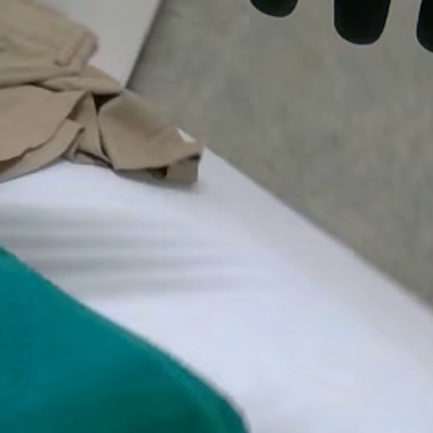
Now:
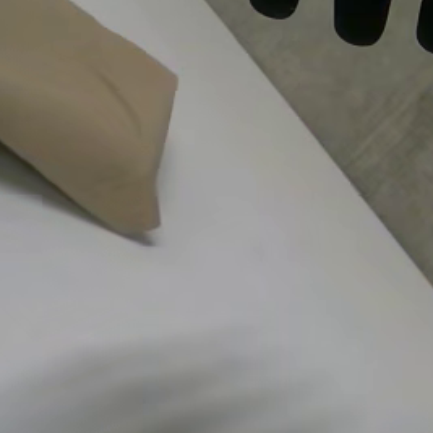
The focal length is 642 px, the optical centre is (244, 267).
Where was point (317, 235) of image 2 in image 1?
out of view
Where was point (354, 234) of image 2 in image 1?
out of view
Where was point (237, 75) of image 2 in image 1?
[312, 243]
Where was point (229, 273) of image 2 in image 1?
out of view
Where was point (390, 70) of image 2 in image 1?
out of view
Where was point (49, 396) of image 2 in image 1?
out of view
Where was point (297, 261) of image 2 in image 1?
out of view
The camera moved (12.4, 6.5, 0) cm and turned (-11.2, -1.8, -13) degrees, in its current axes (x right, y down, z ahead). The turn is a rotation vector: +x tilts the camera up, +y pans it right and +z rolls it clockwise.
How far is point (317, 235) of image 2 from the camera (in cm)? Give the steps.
In image 1: out of view, so can't triangulate
Depth by eye ≈ 54.2 cm
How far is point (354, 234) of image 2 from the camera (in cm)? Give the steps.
In image 1: out of view, so can't triangulate
Depth by eye ≈ 60.3 cm
